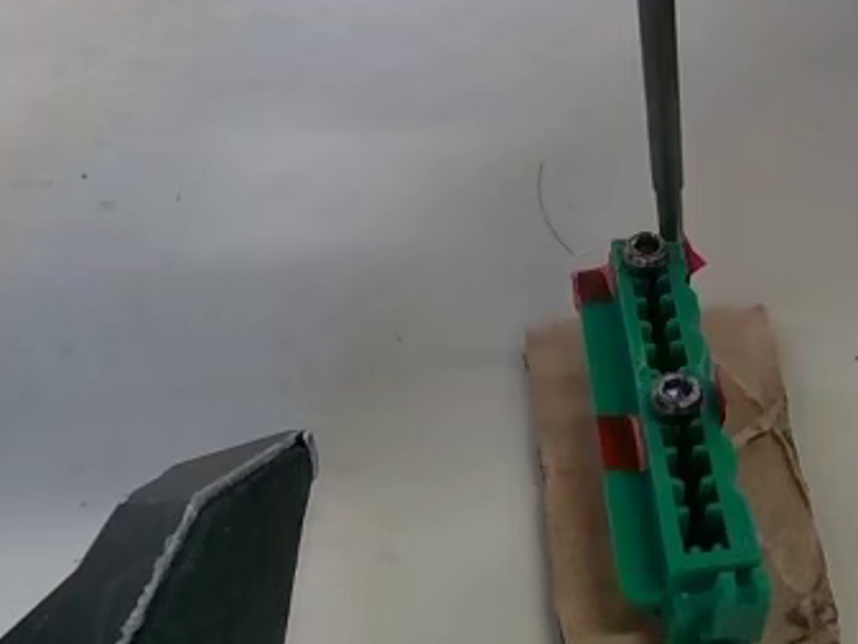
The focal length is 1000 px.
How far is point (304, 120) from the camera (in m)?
0.158
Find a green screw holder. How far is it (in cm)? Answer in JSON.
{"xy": [688, 556], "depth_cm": 8.9}
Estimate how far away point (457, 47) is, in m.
0.170
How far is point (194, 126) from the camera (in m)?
0.159
